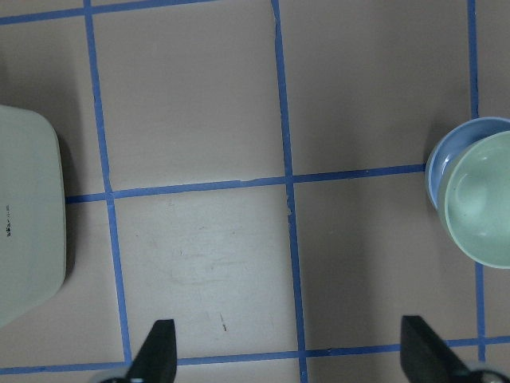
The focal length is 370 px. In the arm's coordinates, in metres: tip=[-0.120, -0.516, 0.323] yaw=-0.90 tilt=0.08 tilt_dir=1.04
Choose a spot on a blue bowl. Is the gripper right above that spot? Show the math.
Blue bowl: pixel (475, 129)
Going straight down, the gripper lands at: (275, 226)
Gap right in the picture ≈ 0.234 m
Gap up in the picture ≈ 0.114 m
Picture right, in the arm's axes = (cos(yaw), sin(yaw)) = (cos(-0.90), sin(-0.90)) = (0.622, -0.783)
Picture up, in the arm's axes = (-sin(yaw), cos(yaw)) = (0.783, 0.622)
Move = gap right × picture right + gap up × picture up = 0.234 × (0.622, -0.783) + 0.114 × (0.783, 0.622) = (0.235, -0.112) m
New position = tip + move = (-0.120, -0.516) + (0.235, -0.112) = (0.115, -0.628) m
Distance to move = √(0.235² + (-0.112)²) = 0.260 m
Lined up (within 0.02 m)? 0.260 ≥ 0.02, so no
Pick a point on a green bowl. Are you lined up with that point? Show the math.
Green bowl: pixel (473, 197)
Going straight down, the gripper lands at: (275, 226)
Gap right in the picture ≈ 0.249 m
Gap up in the picture ≈ 0.034 m
Picture right, in the arm's axes = (cos(yaw), sin(yaw)) = (cos(-0.90), sin(-0.90)) = (0.622, -0.783)
Picture up, in the arm's axes = (-sin(yaw), cos(yaw)) = (0.783, 0.622)
Move = gap right × picture right + gap up × picture up = 0.249 × (0.622, -0.783) + 0.034 × (0.783, 0.622) = (0.181, -0.174) m
New position = tip + move = (-0.120, -0.516) + (0.181, -0.174) = (0.061, -0.690) m
Distance to move = √(0.181² + (-0.174)²) = 0.251 m
Lined up (within 0.02 m)? 0.251 ≥ 0.02, so no
